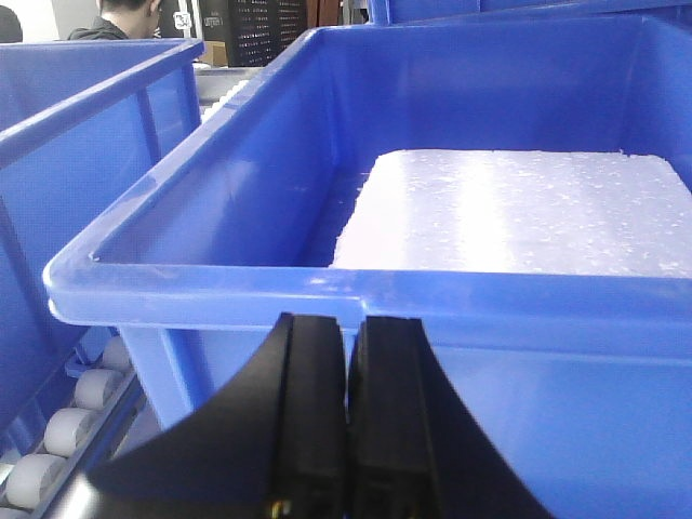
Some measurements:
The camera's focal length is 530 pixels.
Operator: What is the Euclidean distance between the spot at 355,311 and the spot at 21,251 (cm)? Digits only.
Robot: 28.9
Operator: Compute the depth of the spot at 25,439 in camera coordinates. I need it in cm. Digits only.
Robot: 34.6
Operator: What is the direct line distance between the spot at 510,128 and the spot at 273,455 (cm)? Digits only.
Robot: 57.2
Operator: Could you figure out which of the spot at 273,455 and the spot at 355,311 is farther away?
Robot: spot at 355,311
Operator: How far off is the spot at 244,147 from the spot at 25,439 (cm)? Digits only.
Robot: 23.5
